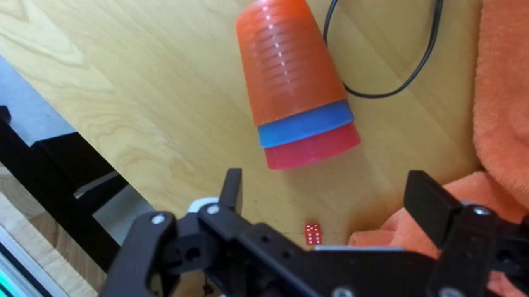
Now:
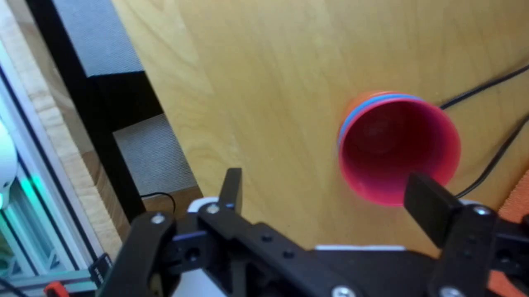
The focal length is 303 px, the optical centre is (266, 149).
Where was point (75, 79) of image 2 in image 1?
[9, 147]
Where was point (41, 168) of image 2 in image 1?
out of view
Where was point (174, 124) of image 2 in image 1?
[89, 138]
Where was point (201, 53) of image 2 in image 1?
[82, 47]
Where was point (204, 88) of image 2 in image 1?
[102, 84]
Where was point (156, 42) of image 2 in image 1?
[36, 57]
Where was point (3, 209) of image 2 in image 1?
out of view
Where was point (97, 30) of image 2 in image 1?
hidden
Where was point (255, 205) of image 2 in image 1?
[211, 194]
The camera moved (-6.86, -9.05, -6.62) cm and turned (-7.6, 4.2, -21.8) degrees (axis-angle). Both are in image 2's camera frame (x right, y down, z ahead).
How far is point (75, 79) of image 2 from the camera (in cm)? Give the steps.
Same point in image 1: (9, 147)
Lens distortion: small
With the camera's turn undone = (9, 147) rotated by (7.6, -4.2, 21.8) degrees = (-11, -4)
Shift in x = -11 − 75 = -86 px
Pixels from centre = -11 − 266 = -277 px
Depth = (focal length × move right − pixels from centre × move ahead) ÷ shift = (303 × (-6.86) − (-277) × (-6.62)) ÷ (-86) = (-2078.58 − 1833.74) ÷ (-86) = -3912.32 ÷ (-86) = 45.5 cm
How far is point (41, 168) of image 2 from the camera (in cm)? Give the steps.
Same point in image 1: out of view, so can't triangulate
Estimated depth ≈ 41.0 cm
